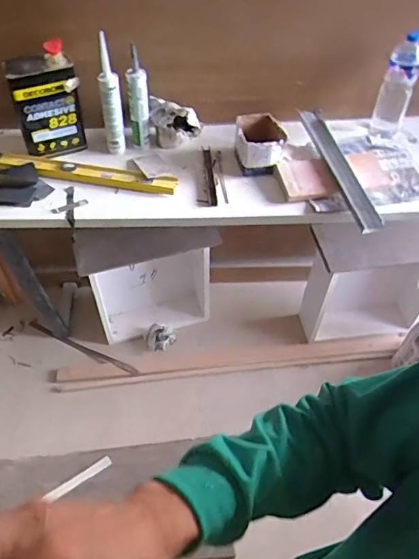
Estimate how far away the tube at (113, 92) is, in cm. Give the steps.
Edge pixels: (101, 30), (119, 154)
True size ~ 33.2 cm
Size in the image = sqrt((119 - 101)**2 + (154 - 30)**2) = 125 px
Focal length ~ 470 px
Depth = focal length * true size / size in the image = 470 * 33.2 / 125 = 124.8 cm
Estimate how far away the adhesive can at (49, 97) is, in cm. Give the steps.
Edge pixels: (47, 41), (79, 150)
True size ~ 30.9 cm
Size in the image = sqrt((79 - 47)**2 + (150 - 41)**2) = 114 px
Depth = focal length * true size / size in the image = 470 * 30.9 / 114 = 127.4 cm
